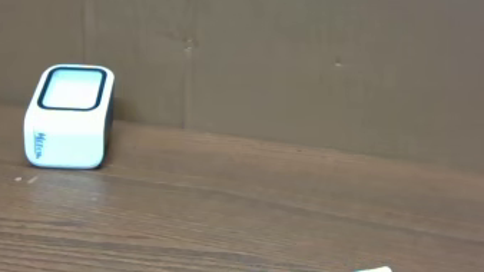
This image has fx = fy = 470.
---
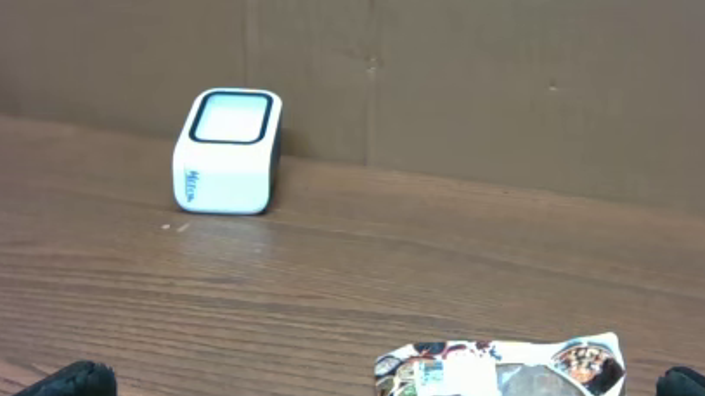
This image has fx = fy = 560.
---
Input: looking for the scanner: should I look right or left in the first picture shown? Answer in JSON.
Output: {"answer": "left"}
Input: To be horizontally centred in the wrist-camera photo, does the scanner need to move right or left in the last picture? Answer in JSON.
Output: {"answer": "right"}
